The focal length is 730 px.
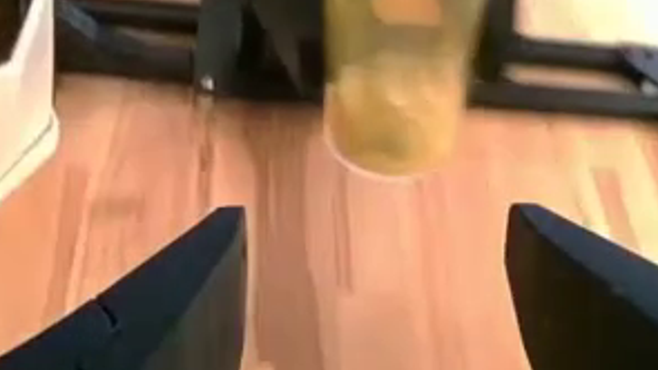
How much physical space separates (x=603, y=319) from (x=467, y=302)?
0.449 metres

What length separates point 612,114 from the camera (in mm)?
639

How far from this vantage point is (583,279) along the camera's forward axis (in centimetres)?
8.3

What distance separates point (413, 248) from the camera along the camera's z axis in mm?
533

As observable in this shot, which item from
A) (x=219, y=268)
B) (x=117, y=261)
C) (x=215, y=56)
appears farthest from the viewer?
(x=215, y=56)

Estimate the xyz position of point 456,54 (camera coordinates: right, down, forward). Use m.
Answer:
(0.016, -0.017, 0.092)

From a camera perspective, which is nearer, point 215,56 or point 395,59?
point 395,59

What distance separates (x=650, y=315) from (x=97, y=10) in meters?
0.564

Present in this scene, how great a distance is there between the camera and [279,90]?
1.880ft

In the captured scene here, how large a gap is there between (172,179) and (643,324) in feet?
1.551

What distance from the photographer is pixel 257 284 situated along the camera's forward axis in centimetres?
49.3

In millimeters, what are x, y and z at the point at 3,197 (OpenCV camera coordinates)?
(-220, 8, 486)

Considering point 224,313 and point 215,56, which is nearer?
point 224,313

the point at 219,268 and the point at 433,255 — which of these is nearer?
the point at 219,268

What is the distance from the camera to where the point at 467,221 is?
0.553 meters

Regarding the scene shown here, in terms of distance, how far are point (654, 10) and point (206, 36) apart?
0.464 m

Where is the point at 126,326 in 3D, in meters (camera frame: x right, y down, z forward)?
(-0.019, 0.013, 0.069)

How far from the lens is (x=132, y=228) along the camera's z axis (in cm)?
49.5

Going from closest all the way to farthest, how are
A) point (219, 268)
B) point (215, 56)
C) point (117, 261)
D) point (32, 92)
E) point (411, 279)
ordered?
point (219, 268) < point (32, 92) < point (117, 261) < point (411, 279) < point (215, 56)

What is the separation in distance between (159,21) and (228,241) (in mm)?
522

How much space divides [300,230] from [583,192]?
0.238 m

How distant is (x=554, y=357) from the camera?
0.305ft

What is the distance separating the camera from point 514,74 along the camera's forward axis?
63.5cm
